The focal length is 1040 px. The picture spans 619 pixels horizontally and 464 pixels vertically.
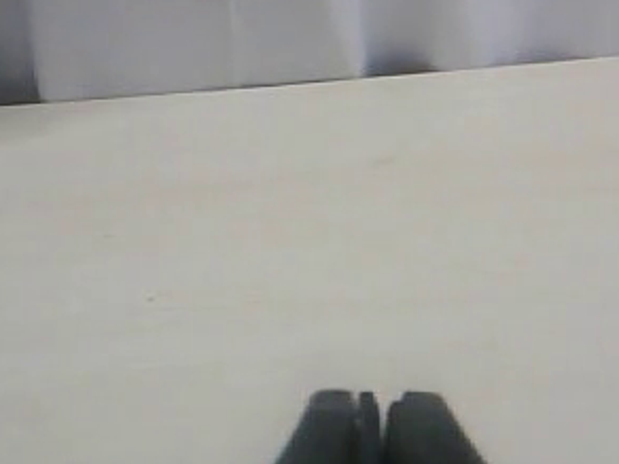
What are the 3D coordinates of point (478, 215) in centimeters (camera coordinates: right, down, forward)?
(8.8, -0.9, 54.2)

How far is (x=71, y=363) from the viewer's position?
479 mm

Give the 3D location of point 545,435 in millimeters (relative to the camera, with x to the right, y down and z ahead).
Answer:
(92, 79, 399)

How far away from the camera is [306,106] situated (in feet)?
2.234

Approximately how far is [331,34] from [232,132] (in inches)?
4.12

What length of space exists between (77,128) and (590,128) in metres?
0.327

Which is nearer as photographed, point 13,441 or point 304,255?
point 13,441

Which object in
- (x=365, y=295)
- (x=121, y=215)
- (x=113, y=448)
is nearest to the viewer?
(x=113, y=448)

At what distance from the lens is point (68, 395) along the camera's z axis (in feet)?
1.508

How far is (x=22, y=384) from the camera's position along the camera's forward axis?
470mm

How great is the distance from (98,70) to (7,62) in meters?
0.061

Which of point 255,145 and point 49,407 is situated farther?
point 255,145

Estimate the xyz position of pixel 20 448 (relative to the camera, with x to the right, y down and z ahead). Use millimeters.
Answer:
(-116, 88, 434)

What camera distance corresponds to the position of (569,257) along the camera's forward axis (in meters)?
0.500

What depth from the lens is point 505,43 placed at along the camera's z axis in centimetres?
70.0

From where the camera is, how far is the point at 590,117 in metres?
0.624

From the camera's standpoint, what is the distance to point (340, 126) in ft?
2.136

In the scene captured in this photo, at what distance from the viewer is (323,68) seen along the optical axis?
28.30 inches

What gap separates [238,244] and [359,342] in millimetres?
111

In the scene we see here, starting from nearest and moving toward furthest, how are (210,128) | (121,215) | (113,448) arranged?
(113,448) < (121,215) < (210,128)

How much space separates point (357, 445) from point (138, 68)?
65.2 cm

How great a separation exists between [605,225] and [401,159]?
13.4cm

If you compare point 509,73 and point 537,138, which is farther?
point 509,73
